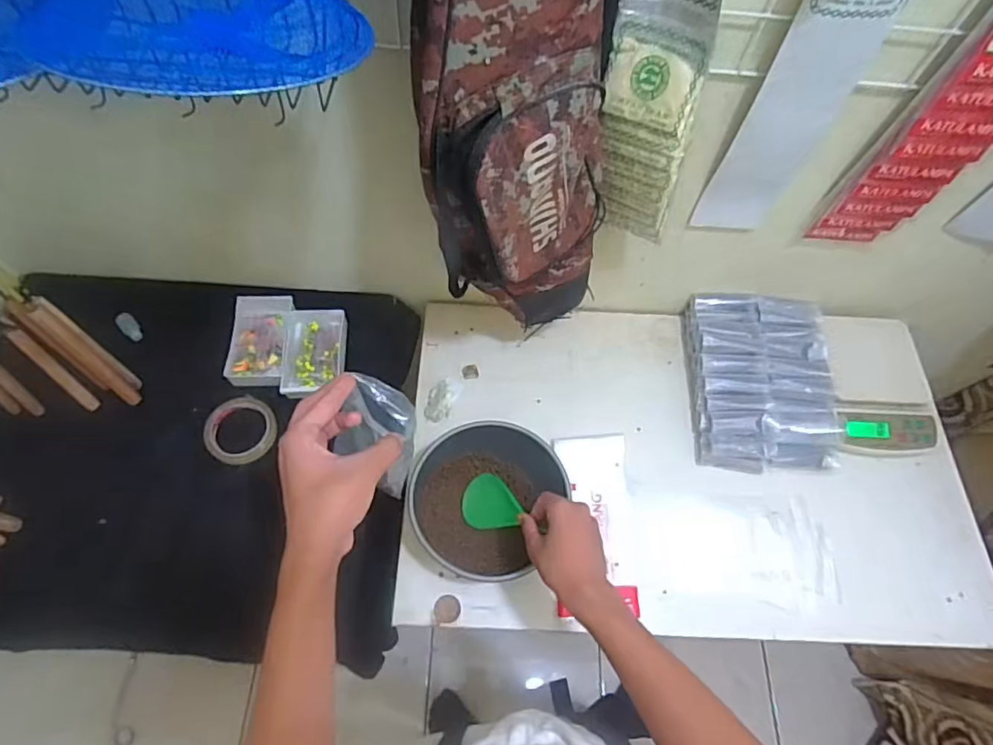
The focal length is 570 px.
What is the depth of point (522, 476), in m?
0.70
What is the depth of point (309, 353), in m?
0.85
